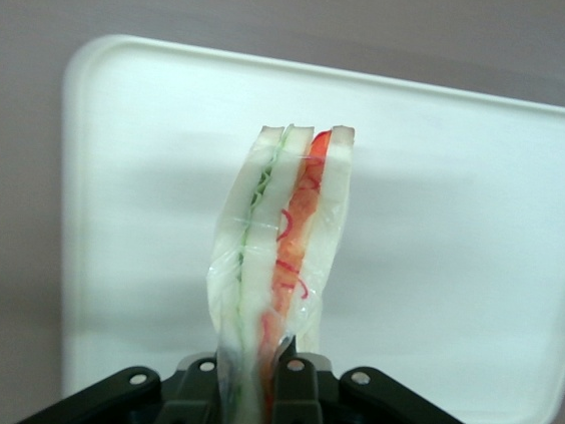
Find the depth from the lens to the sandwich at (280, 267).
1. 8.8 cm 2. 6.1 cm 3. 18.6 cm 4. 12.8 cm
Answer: 4
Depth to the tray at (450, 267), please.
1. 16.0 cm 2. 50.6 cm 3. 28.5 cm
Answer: 3
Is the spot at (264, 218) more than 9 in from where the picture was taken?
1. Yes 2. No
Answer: 2
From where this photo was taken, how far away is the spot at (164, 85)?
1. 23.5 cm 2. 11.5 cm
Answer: 1
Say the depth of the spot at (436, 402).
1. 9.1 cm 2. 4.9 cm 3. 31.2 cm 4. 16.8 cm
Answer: 3
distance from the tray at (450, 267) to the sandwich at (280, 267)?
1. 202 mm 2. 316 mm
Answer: 1
